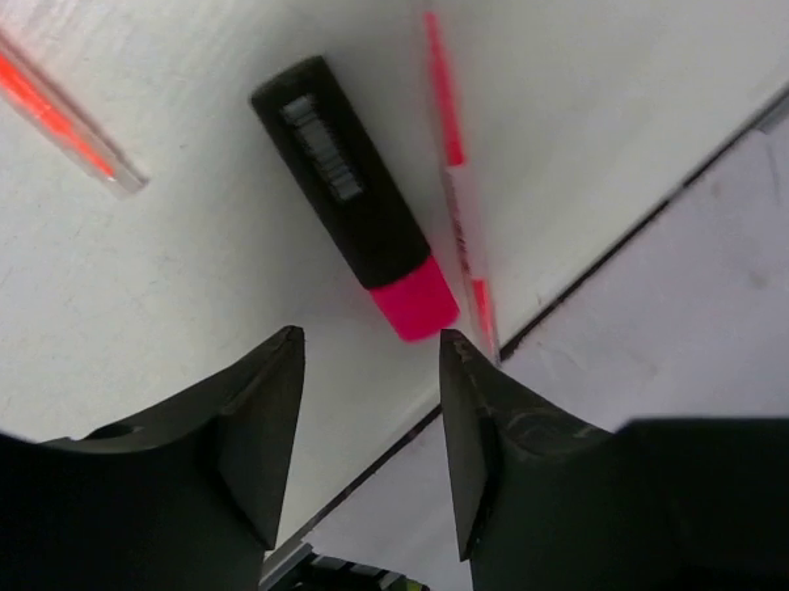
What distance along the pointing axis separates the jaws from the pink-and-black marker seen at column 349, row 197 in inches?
About 1.4 inches along the axis.
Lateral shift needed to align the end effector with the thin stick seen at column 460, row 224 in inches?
Around 1.2 inches right.
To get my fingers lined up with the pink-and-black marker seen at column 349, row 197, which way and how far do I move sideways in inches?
Roughly 0.3 inches left for the pink-and-black marker seen at column 349, row 197.
